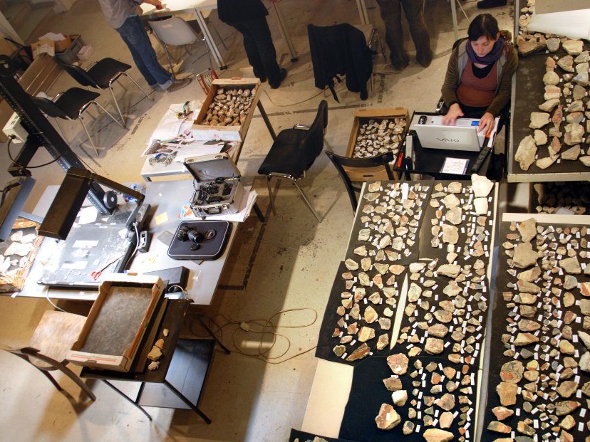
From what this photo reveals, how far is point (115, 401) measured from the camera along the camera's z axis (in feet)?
11.5

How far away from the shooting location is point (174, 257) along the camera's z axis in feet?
10.8

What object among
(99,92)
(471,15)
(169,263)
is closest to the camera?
(169,263)

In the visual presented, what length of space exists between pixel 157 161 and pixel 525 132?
2930 mm

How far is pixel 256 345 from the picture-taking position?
3.48m

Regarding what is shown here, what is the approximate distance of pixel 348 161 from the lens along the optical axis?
3.19 meters

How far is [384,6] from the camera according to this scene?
4.59 metres

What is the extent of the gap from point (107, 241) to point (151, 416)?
4.50 feet

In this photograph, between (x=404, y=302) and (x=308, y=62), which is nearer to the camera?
(x=404, y=302)

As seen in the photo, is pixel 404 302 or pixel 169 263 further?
pixel 169 263

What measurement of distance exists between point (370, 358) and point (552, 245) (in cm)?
110

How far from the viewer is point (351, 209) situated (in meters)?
4.02

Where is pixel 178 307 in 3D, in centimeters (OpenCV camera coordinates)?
(-75, 56, 292)

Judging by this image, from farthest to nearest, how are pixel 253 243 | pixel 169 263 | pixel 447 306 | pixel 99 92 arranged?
pixel 99 92 > pixel 253 243 > pixel 169 263 > pixel 447 306

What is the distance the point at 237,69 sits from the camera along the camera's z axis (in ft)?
19.3

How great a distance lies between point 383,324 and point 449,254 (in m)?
0.53

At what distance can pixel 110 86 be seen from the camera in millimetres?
5844

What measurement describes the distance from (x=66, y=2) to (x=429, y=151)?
7.72 metres

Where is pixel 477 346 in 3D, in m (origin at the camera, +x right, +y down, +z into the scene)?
(0.87, 0.60, 2.14)

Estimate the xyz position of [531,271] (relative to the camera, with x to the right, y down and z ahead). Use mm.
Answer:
(1186, 253, 2228)

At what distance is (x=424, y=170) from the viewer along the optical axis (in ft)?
10.1

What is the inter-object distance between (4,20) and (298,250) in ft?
19.6
